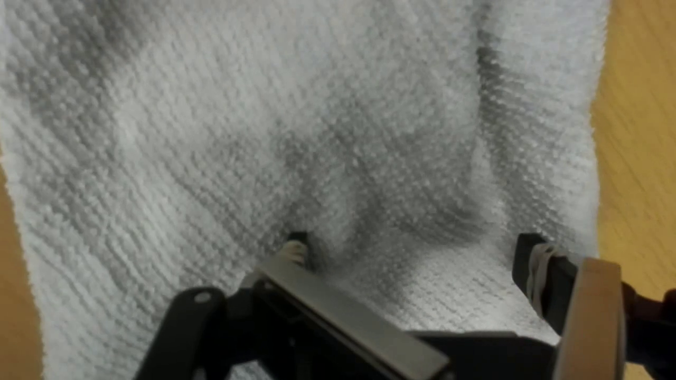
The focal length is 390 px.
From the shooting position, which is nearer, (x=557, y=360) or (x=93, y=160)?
(x=557, y=360)

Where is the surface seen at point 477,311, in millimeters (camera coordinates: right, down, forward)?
(60, 52, 168)

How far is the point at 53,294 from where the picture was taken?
144mm

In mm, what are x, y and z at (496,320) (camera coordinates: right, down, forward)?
(68, 56, 169)

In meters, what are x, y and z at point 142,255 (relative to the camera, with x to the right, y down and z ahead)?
(-0.075, 0.024, 0.148)

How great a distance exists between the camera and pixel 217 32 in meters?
0.138

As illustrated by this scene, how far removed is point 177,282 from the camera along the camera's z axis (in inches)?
5.93

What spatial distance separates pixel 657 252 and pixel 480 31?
13.7 cm

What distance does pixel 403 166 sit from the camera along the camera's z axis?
0.506 ft

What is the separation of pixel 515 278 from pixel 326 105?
0.348 feet

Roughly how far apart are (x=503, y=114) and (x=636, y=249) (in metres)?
0.100

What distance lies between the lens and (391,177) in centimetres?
15.5

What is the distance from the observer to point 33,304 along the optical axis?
165 millimetres

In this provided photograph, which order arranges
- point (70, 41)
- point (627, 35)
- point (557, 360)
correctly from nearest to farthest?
point (557, 360) → point (70, 41) → point (627, 35)

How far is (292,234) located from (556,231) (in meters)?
0.109

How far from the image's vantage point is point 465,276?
0.166 meters

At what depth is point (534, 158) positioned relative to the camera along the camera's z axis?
15.4 cm

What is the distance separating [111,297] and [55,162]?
0.053 meters

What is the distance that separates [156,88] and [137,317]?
8.7 centimetres

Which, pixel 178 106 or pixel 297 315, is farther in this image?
pixel 178 106

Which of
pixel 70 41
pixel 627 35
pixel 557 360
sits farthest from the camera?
pixel 627 35

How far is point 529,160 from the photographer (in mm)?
155

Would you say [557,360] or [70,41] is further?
[70,41]
